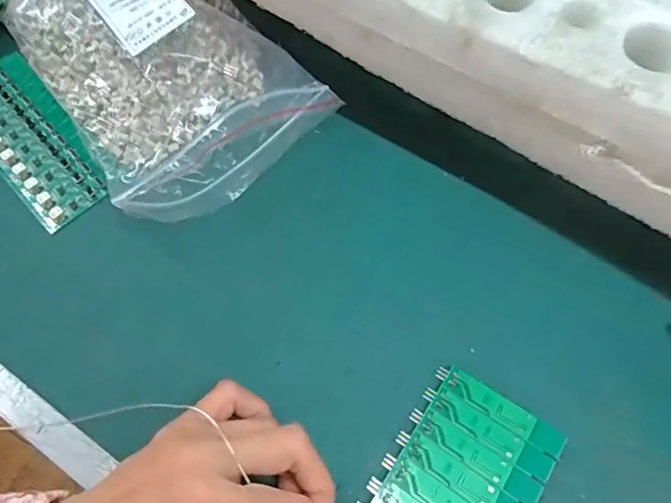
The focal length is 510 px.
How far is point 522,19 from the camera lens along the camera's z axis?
247 millimetres

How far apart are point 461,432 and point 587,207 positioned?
173 millimetres

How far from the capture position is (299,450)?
229 millimetres

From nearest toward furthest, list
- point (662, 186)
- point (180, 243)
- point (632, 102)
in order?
point (632, 102)
point (662, 186)
point (180, 243)

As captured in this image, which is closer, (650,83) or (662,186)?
(650,83)

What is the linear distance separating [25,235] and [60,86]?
0.113m

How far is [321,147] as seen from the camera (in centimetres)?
32.8

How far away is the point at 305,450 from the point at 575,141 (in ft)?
0.658

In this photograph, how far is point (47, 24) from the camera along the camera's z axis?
331 mm

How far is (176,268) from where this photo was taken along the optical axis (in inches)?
12.06

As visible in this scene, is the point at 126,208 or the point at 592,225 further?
the point at 592,225

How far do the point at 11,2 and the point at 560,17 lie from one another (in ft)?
1.190

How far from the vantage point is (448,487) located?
263 mm

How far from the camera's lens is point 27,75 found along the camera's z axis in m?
0.337

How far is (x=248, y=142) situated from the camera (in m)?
0.337

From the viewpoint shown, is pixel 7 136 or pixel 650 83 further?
pixel 7 136

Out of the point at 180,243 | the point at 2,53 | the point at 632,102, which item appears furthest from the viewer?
the point at 2,53

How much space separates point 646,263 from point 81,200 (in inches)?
14.05

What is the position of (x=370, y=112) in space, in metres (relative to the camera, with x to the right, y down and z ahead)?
(0.026, -0.112, 0.412)

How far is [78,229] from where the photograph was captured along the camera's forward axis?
306 mm

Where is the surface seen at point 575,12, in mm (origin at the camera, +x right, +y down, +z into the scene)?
(110, -111, 248)

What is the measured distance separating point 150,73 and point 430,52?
0.192 m

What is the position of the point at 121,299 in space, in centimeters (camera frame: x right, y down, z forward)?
(-13.3, 2.9, 30.0)
